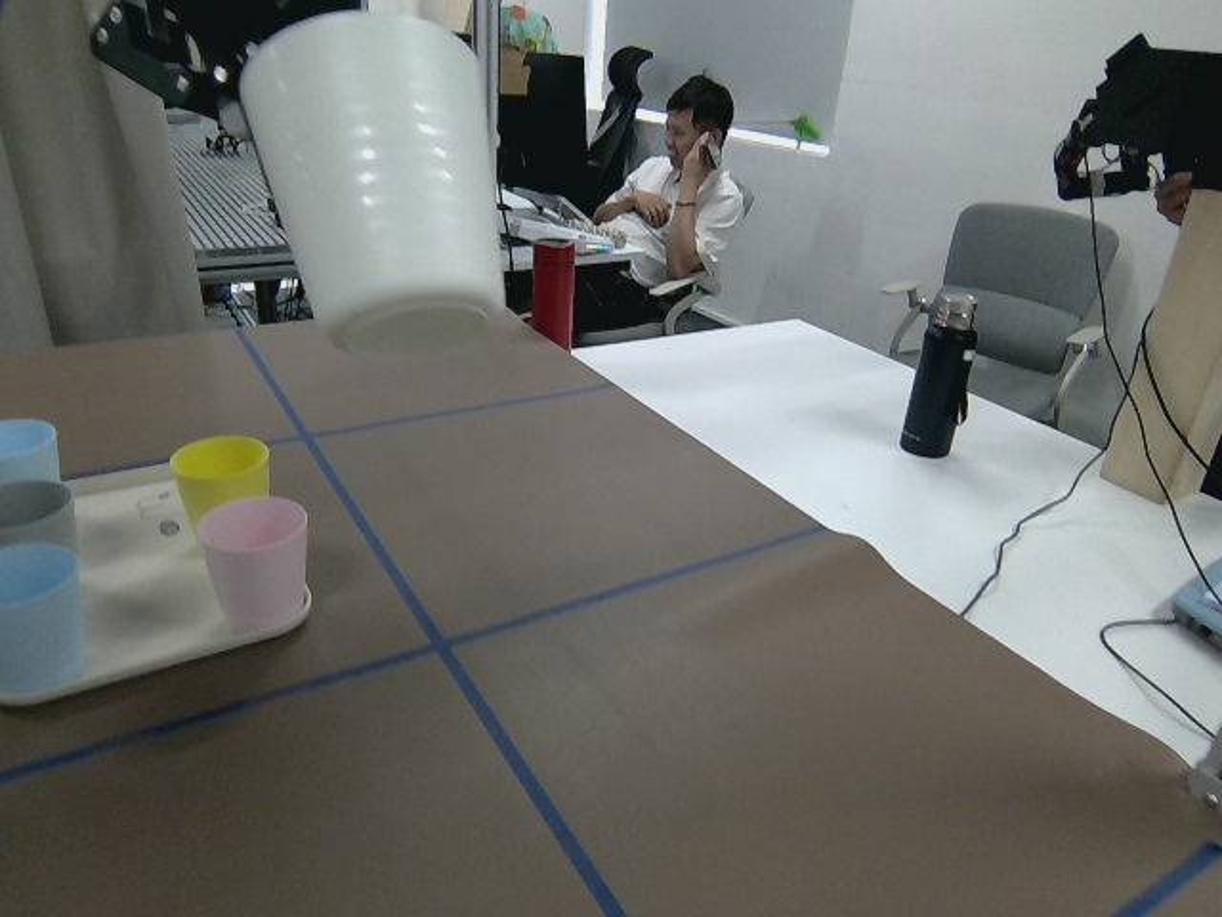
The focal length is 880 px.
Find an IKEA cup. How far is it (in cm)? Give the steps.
Position in the image: (41, 581)
Endpoints: (42, 543), (42, 690)
Apparent span = 690 - 543 = 147 px
True span ≈ 9.9 cm
Depth = focal length · true span / apparent span = 880 · 9.9 / 147 = 59.3 cm
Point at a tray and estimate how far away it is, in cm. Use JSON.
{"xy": [155, 616], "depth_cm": 68.0}
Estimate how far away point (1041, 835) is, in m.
0.54
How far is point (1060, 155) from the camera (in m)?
1.25
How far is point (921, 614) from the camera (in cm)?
74.2
